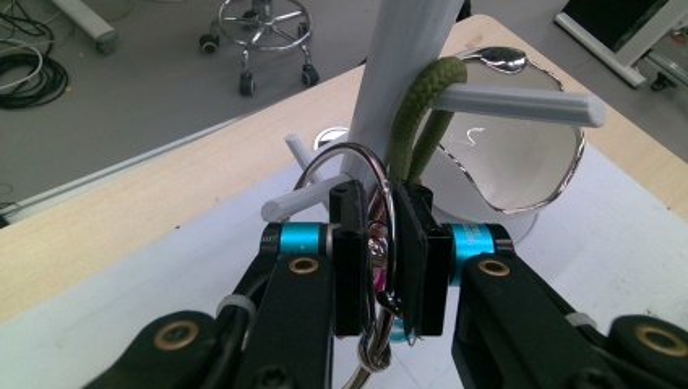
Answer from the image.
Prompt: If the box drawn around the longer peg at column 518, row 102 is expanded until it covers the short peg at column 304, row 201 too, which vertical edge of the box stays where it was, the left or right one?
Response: right

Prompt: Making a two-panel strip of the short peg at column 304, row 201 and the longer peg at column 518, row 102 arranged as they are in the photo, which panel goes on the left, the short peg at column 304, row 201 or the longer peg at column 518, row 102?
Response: the short peg

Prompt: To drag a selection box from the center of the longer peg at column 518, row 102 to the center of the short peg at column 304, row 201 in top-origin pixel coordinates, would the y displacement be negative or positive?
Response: positive

